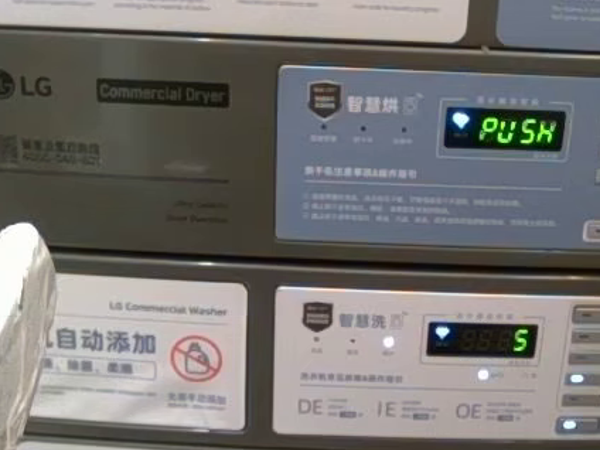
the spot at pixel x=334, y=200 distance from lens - 0.547 meters.
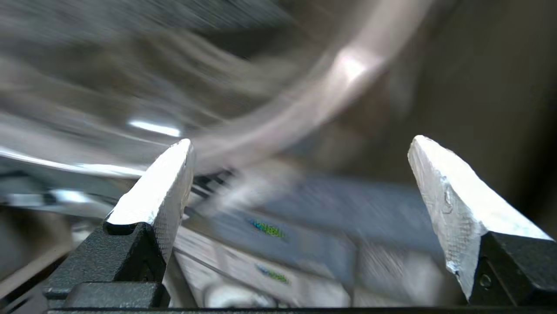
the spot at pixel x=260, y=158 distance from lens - 0.420 meters.
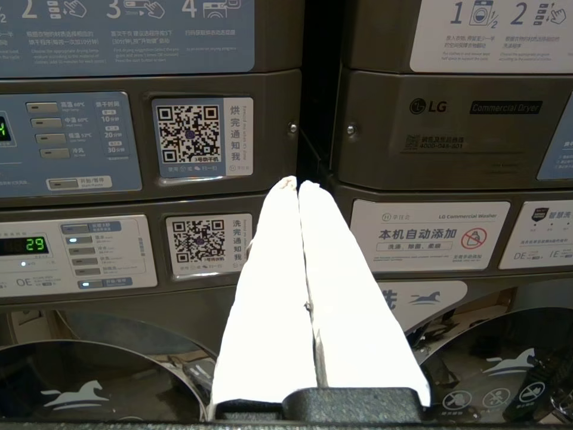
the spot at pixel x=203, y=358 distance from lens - 0.578 meters.
